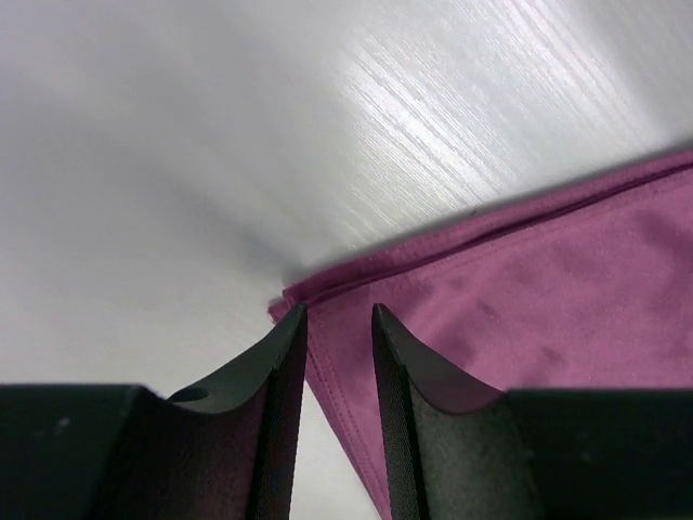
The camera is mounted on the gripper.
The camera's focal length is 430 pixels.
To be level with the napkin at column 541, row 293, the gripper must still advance 2.1 centimetres.
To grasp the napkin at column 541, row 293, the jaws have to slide right.
